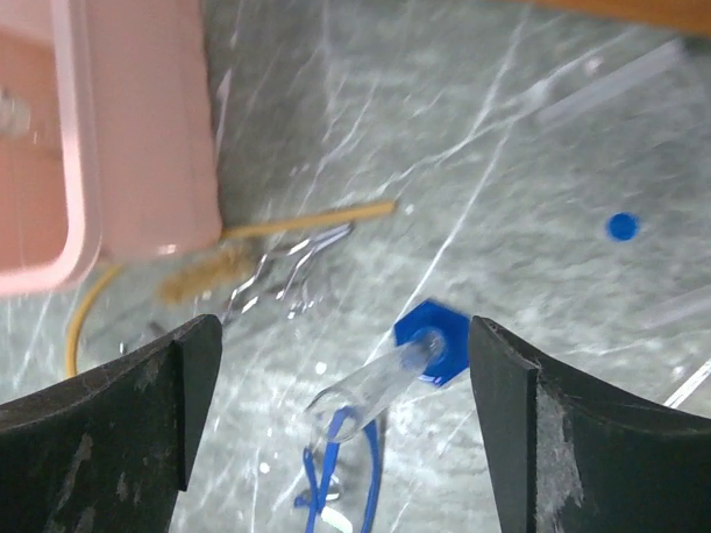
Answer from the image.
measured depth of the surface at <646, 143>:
29 centimeters.
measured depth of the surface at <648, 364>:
29 centimeters.
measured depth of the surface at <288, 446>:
38 centimeters.
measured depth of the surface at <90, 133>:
25 centimeters.
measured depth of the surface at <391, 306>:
35 centimeters.
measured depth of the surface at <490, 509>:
33 centimeters.
